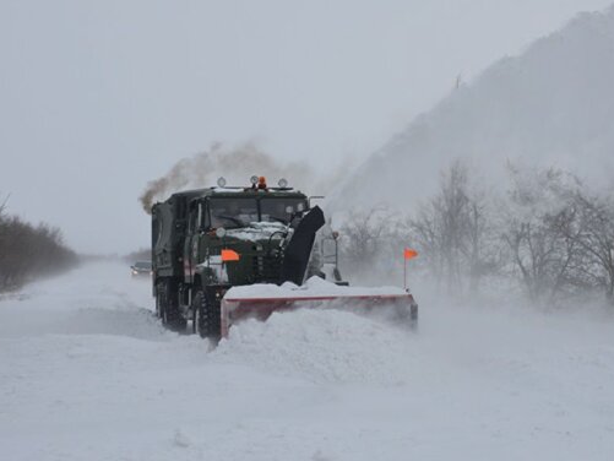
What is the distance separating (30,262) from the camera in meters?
47.4

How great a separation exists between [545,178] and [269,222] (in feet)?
41.5

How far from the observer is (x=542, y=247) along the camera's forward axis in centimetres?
2214

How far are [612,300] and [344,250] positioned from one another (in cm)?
1564

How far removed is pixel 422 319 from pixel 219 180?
4.71 m

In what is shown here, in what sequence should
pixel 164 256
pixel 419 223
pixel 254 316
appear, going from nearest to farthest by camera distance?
pixel 254 316 → pixel 164 256 → pixel 419 223

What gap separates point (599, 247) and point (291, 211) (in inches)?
389

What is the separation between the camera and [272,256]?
12.0 metres

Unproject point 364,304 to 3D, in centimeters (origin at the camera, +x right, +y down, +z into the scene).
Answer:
(76, 98, 991)

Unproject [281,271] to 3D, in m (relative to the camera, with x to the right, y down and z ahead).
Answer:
(-0.41, 0.65, 11.99)

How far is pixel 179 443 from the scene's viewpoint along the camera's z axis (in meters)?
5.34

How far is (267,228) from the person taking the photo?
12.3 m

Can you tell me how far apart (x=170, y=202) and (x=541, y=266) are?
11979 mm

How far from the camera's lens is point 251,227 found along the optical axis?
1246 cm

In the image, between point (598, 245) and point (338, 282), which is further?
point (598, 245)

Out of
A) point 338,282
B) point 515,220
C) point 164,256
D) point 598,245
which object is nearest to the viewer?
point 338,282

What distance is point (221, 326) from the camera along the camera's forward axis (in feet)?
34.7

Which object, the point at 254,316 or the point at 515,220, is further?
the point at 515,220

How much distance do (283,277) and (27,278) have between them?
43.5 m

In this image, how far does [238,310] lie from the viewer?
961 cm

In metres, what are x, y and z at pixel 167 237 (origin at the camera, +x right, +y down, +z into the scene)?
(-2.93, 0.14, 15.82)

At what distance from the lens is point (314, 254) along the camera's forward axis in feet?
41.1
